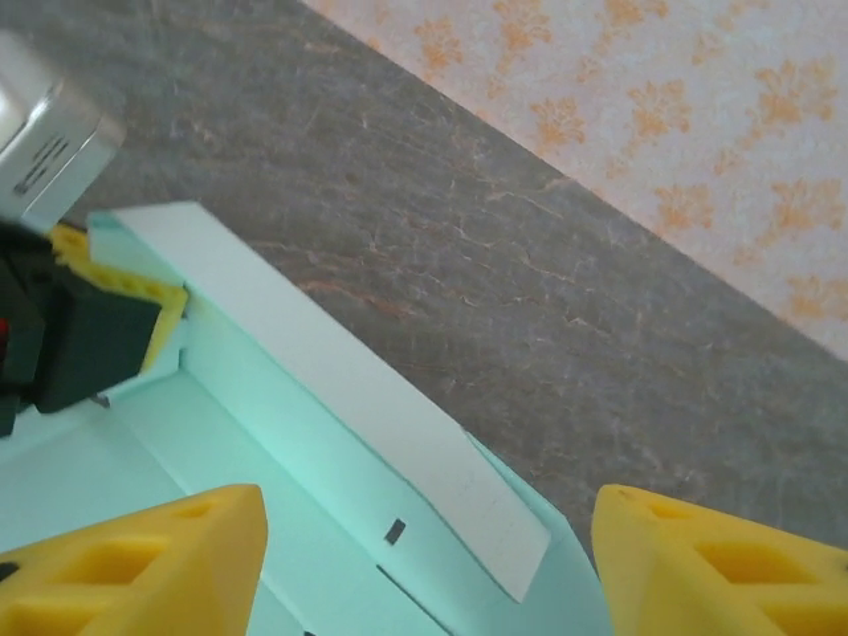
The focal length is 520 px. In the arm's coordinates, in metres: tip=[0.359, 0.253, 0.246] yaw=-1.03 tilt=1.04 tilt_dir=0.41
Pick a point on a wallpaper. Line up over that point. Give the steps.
Wallpaper: at (696, 113)
Going straight down, the gripper lands at: (351, 588)
Error right in the image ~ 0.251 m
Error up in the image ~ 0.348 m
Image right, in the arm's axes = (cos(yaw), sin(yaw)) = (cos(-1.03), sin(-1.03)) = (0.515, -0.857)
Image up, in the arm's axes = (-sin(yaw), cos(yaw)) = (0.857, 0.515)
Move = error right * image right + error up * image up = 0.251 * (0.515, -0.857) + 0.348 * (0.857, 0.515) = (0.428, -0.036) m
Goal = tip + move = (0.359, 0.253) + (0.428, -0.036) = (0.787, 0.217) m
Distance to move = sqrt(0.428**2 + (-0.036)**2) = 0.430 m
Already lined up (within 0.02 m)? 0.430 >= 0.02, so no
